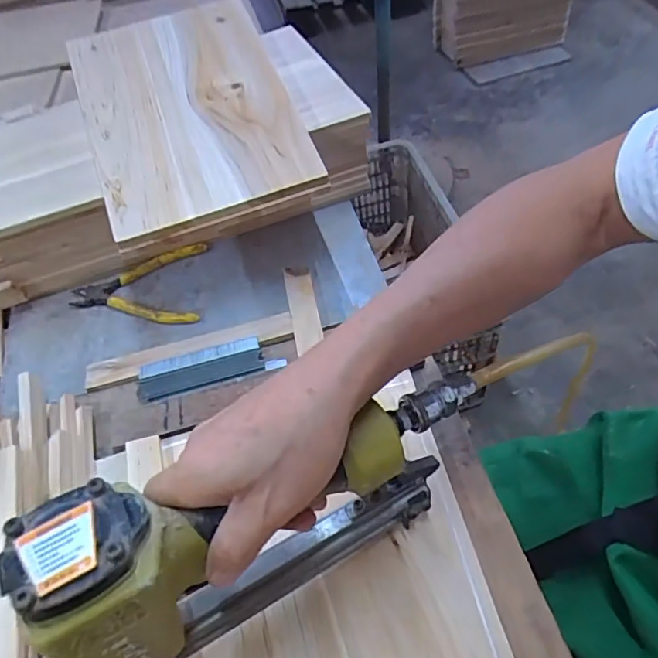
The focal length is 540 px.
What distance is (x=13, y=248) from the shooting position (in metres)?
0.543

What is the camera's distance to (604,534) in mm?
434

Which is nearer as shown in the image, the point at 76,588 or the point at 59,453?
the point at 76,588

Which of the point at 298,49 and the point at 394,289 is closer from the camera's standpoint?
the point at 394,289

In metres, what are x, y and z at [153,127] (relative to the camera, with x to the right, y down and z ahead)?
(-0.181, -0.209, 0.554)

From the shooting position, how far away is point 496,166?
67.98 inches

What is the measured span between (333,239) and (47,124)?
380 millimetres

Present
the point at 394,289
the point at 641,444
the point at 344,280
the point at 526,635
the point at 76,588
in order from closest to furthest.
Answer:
the point at 76,588
the point at 394,289
the point at 526,635
the point at 641,444
the point at 344,280

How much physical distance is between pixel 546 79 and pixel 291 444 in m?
2.109

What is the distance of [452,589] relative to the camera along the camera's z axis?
1.184 feet

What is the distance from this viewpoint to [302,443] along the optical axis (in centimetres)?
24.8

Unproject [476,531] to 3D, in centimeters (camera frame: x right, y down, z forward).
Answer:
(10.7, 14.6, 38.6)

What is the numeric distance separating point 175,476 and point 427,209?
48.11 inches

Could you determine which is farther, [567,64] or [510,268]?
[567,64]

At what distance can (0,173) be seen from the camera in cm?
58.0

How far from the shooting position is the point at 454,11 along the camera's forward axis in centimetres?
194.9

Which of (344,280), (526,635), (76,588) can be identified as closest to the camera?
(76,588)

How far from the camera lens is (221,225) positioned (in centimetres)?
48.0

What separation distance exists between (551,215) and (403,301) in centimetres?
11.1

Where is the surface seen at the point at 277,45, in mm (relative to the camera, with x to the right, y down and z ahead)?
(-61, -342, 645)

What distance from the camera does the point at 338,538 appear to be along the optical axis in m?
0.353

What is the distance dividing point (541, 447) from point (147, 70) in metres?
0.599

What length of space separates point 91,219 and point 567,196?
1.445 feet
